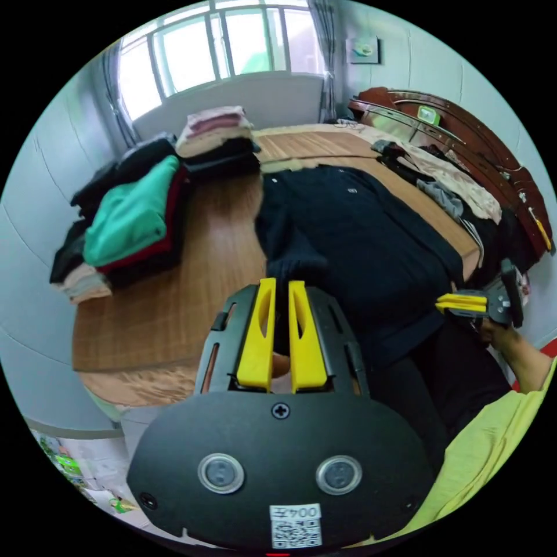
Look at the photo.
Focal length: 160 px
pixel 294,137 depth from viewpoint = 1.04 m
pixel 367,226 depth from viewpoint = 0.46 m
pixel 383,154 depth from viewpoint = 0.77 m
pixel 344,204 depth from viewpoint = 0.52 m
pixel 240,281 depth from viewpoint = 0.41 m
